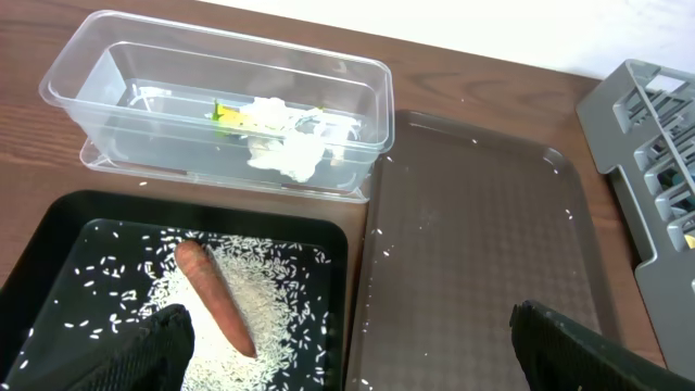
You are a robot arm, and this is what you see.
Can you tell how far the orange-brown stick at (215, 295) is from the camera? About 31.0 centimetres.
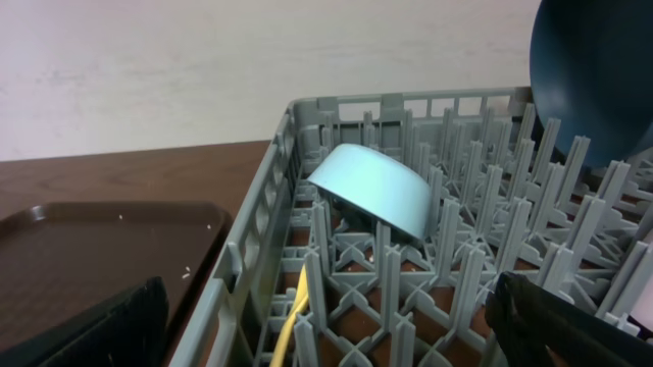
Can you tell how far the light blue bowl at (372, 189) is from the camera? About 25.7 centimetres.
